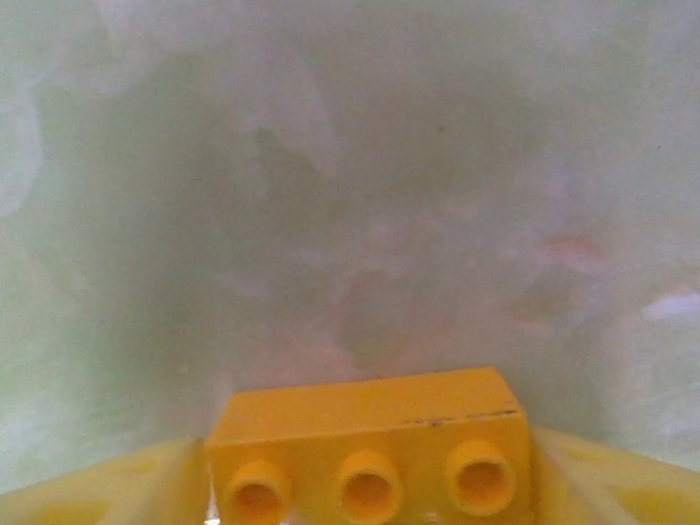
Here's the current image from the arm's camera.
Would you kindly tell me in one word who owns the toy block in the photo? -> Unknown
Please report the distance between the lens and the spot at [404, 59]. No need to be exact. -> 3 inches.
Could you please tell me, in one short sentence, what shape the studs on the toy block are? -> The studs are short, round cylinders with hollow centres.
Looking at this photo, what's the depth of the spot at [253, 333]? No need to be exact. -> 4 inches.
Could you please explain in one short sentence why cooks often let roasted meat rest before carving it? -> Resting helps the meat keep more of its juices when it is carved.
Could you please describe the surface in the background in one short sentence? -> It is a pale, mottled surface in greenish and greyish tones with some pinkish patches.
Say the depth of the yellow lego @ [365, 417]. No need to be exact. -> 3 inches.
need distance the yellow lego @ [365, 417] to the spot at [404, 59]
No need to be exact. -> 2 inches.
